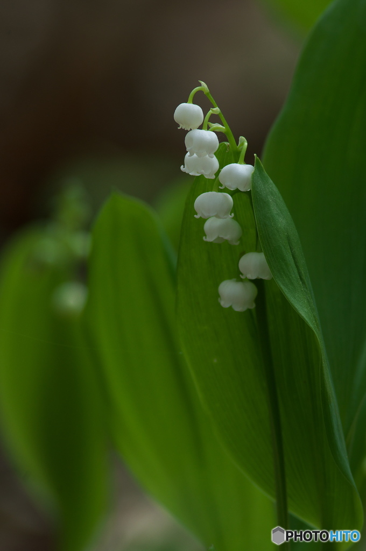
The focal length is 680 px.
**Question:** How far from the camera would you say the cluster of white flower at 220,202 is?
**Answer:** Maybe 0.137 meters.

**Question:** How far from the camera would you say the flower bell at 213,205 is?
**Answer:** Maybe 0.137 meters.

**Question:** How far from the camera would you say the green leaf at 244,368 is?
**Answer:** Maybe 0.156 meters.

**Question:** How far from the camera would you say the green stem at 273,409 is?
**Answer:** Maybe 0.149 meters.

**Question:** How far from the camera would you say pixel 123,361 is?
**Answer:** Maybe 0.216 meters.

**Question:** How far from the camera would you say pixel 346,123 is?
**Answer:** Maybe 0.170 meters.

